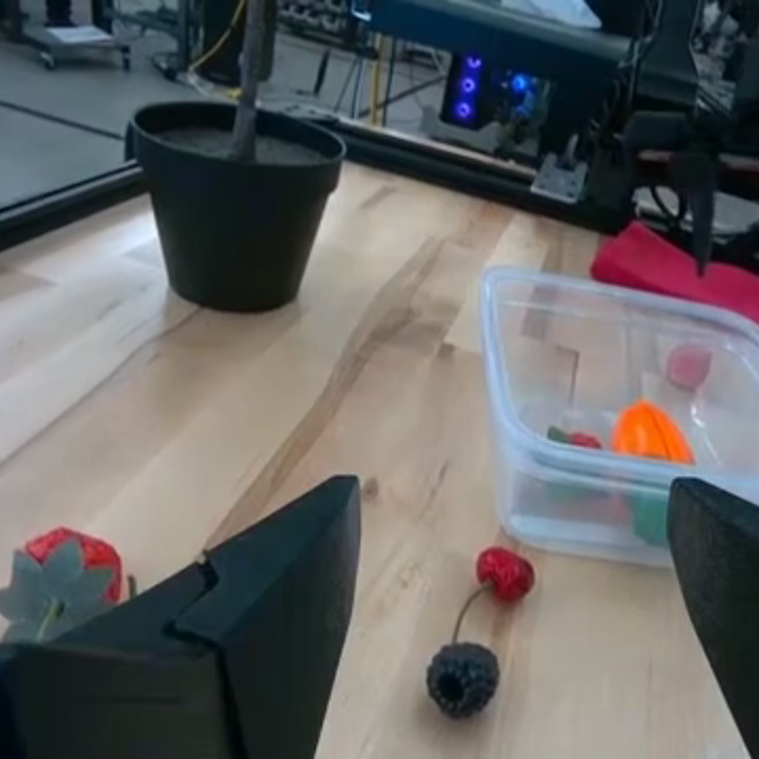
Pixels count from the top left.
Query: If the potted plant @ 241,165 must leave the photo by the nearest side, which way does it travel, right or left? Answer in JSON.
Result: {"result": "left"}
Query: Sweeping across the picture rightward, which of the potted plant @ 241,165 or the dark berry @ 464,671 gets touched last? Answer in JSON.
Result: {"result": "the dark berry"}
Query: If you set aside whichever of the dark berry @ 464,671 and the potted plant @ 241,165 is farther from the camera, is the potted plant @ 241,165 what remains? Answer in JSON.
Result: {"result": "no"}
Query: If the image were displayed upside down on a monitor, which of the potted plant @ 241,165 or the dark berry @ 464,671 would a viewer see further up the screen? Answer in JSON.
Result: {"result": "the dark berry"}
